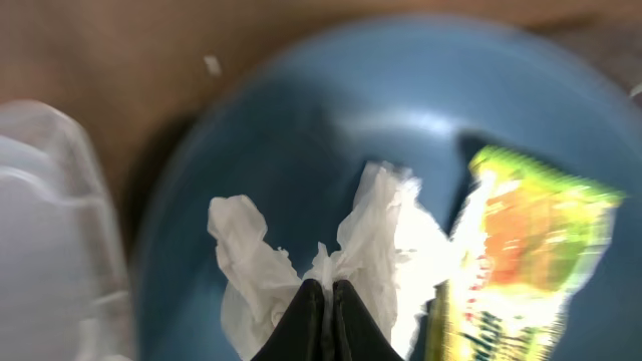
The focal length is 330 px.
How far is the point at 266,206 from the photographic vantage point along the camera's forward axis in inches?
5.70

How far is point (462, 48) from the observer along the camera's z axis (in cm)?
12.6

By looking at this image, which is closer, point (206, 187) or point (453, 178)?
point (206, 187)

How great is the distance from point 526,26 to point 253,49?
0.497 feet

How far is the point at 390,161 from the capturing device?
0.523ft

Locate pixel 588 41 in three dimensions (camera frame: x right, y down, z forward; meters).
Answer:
(0.148, -0.078, 0.179)

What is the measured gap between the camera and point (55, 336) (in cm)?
14.0

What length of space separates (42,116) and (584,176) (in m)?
0.243

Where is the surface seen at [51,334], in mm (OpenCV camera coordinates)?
(-118, 67, 140)

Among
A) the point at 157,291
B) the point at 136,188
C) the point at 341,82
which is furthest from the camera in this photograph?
the point at 136,188

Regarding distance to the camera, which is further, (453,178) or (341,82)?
(453,178)

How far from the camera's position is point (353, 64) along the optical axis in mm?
128

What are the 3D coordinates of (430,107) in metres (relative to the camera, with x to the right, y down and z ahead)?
(0.049, -0.033, 0.148)

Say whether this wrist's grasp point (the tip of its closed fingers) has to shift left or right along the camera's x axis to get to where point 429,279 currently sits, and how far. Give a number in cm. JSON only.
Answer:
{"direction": "right", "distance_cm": 4.7}

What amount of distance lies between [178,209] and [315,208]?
0.209 feet

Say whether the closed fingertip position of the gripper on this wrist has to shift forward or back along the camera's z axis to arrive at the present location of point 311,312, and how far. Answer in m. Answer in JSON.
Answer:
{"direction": "back", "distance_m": 0.023}

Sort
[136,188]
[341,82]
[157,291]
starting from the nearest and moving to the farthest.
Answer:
[157,291] → [341,82] → [136,188]

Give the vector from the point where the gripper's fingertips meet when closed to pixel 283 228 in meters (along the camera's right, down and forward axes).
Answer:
(-0.017, -0.012, 0.056)

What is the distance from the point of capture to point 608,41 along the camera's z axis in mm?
182

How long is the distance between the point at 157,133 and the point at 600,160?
0.196 metres

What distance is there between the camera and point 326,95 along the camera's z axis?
0.441 feet

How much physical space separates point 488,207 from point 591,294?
0.193 feet

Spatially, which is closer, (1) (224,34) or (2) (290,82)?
(2) (290,82)

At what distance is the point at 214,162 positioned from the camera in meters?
0.118

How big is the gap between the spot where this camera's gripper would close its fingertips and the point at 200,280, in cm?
5.3

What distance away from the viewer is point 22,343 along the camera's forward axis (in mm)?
141
